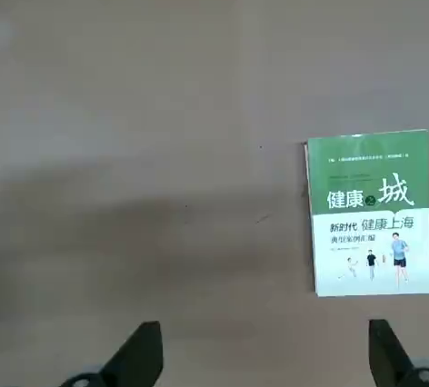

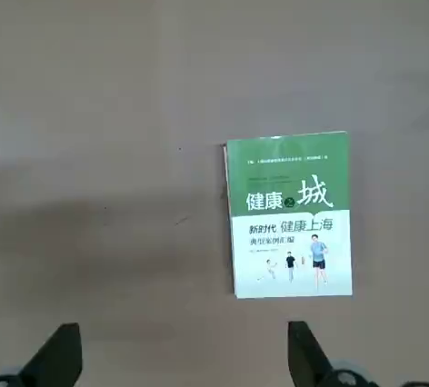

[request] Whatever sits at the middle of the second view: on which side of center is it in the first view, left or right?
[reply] right
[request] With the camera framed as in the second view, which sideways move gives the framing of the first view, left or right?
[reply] left
